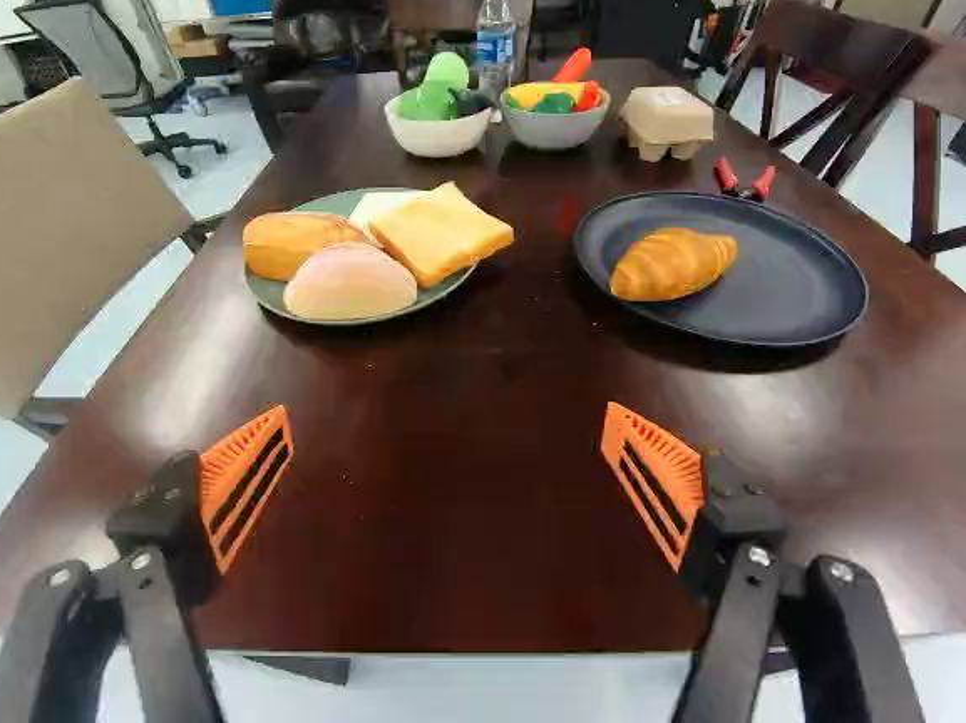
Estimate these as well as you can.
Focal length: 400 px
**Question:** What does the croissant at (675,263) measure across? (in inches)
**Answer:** 2.6 in

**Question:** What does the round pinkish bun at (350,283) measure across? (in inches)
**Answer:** 2.5 in

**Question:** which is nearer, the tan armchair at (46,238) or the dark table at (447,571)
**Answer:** The dark table

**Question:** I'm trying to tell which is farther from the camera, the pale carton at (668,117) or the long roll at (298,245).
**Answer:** The pale carton

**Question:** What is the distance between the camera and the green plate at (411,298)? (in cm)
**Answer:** 35.7 cm

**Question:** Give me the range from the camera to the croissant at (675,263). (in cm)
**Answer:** 34.1 cm

